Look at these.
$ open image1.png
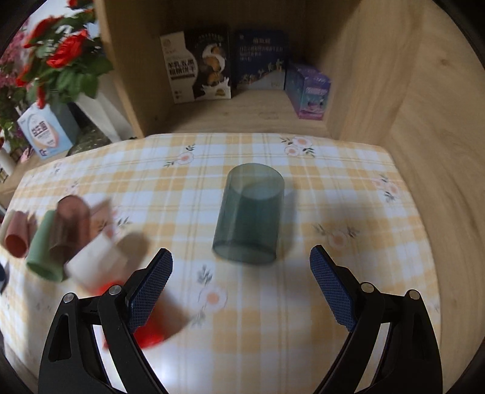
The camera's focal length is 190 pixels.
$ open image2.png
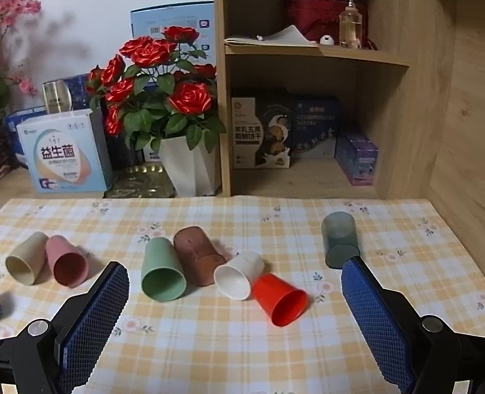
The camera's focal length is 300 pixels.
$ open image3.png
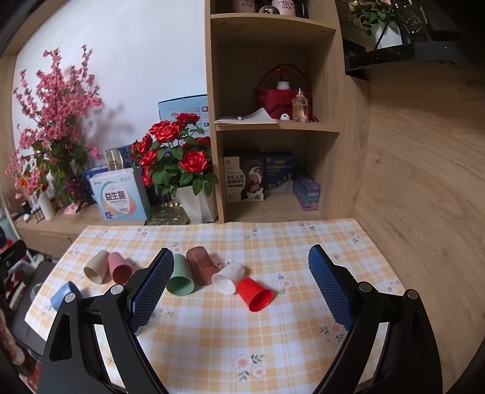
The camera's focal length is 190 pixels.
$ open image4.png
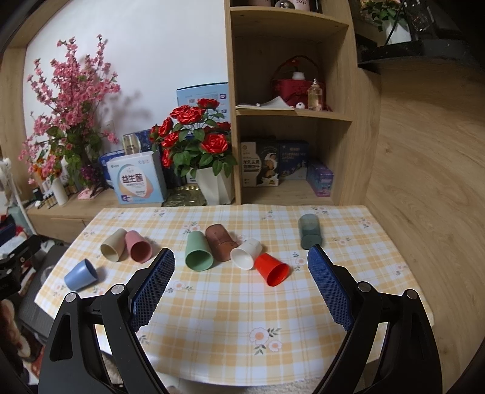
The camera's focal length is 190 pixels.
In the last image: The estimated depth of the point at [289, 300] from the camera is 14.5in.
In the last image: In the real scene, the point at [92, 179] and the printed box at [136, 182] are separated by 20.3in, point to point.
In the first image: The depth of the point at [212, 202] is 9.9in.
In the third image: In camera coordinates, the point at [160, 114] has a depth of 29.8in.
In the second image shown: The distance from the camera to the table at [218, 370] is 14.0in.
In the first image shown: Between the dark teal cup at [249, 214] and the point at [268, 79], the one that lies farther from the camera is the point at [268, 79].
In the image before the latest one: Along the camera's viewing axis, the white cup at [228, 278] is 15.8in out.
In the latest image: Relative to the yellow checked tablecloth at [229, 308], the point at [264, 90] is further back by 16.6in.
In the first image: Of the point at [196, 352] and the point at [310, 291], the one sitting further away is the point at [310, 291].
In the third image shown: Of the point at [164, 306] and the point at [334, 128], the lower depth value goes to the point at [164, 306].
